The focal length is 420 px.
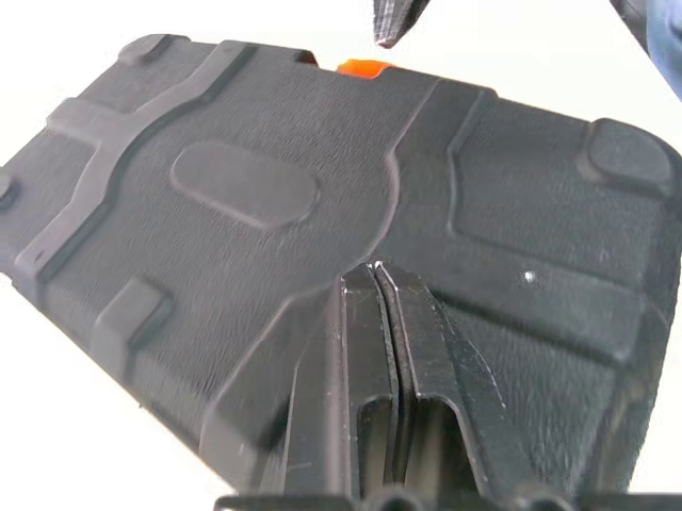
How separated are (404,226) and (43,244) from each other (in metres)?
0.141

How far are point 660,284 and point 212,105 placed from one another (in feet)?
0.577

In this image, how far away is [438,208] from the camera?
127 mm

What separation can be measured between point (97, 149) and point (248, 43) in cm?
8.4

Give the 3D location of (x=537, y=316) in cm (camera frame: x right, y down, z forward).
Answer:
(4.8, 1.5, 10.2)

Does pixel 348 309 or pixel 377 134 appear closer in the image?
pixel 348 309

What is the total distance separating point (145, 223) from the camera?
0.155 meters

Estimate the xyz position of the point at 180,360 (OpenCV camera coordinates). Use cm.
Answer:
(-4.5, 2.9, 11.8)

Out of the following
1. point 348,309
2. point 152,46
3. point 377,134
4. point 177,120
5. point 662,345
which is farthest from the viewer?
point 152,46

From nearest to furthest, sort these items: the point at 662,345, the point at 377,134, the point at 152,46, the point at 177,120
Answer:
the point at 662,345 → the point at 377,134 → the point at 177,120 → the point at 152,46

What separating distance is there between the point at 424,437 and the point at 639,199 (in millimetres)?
106

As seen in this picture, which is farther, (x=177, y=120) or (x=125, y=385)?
(x=177, y=120)

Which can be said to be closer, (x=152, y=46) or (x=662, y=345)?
(x=662, y=345)

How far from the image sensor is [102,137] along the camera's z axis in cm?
19.3

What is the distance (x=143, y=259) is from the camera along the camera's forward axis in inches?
5.72

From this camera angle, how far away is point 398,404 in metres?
0.061

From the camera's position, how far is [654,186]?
0.123 metres

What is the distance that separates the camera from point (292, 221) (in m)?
0.136

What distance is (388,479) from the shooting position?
6.3 centimetres

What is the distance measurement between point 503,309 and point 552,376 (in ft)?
0.062

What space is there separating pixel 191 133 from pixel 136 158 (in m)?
0.026

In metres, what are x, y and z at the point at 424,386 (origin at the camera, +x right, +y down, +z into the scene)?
(0.012, 0.018, 0.059)

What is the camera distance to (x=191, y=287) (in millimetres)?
132
